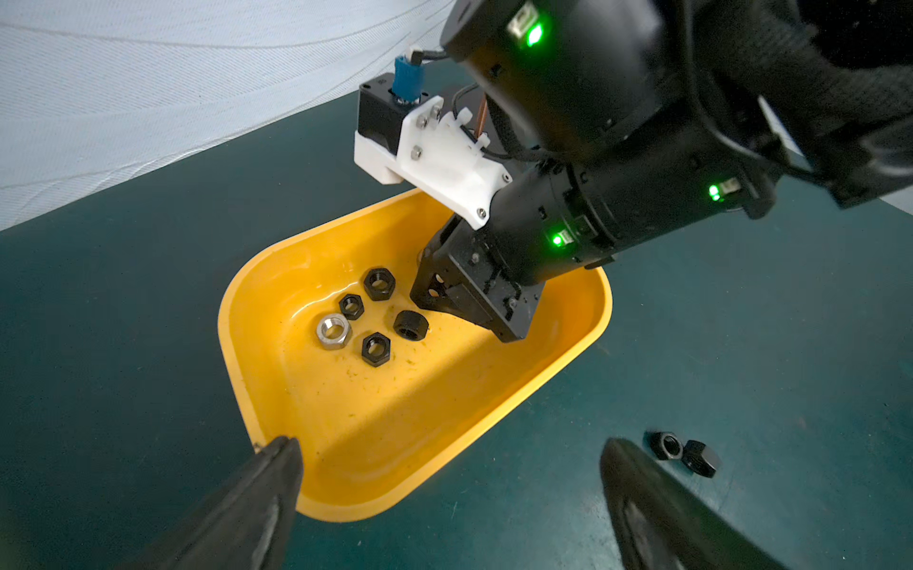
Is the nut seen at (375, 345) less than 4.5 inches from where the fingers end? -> No
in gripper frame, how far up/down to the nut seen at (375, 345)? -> 2.8 inches down
